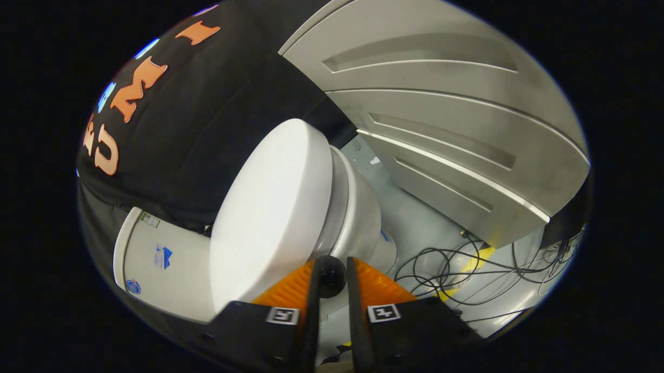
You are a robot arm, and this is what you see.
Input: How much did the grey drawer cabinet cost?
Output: The photo can't tell me that.
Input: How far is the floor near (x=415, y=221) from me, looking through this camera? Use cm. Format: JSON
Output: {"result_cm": 43.9}
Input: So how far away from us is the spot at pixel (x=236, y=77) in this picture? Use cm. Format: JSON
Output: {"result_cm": 56.6}
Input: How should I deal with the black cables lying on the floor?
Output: Untangle them gently, without yanking.
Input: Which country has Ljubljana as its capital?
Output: Slovenia
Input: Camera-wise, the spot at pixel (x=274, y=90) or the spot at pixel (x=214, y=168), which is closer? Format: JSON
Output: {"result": "spot at pixel (x=274, y=90)"}
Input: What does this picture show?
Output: A fisheye view from a gripper with orange fingers holding a small dark ball, near a round white object, a grey cabinet with drawers, tangled black cables and a black cloth with orange letters.
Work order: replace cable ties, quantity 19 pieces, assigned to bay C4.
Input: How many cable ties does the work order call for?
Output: 19 pieces
